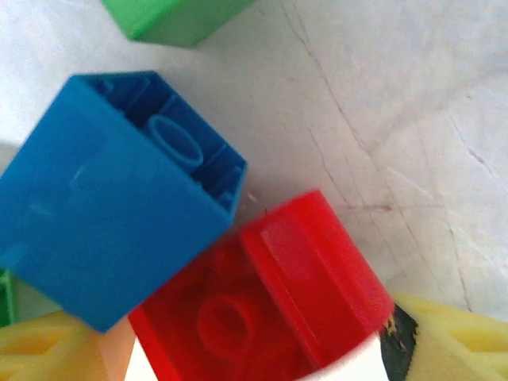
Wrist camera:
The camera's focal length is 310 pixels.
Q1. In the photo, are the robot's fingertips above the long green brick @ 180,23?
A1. no

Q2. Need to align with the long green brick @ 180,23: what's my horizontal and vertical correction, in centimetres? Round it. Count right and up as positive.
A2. (-1, 7)

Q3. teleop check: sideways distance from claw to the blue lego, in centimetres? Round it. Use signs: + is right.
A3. -2

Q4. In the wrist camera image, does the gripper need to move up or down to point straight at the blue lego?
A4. up

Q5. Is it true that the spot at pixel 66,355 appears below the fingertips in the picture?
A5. yes

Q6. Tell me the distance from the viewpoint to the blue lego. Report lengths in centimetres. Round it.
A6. 5

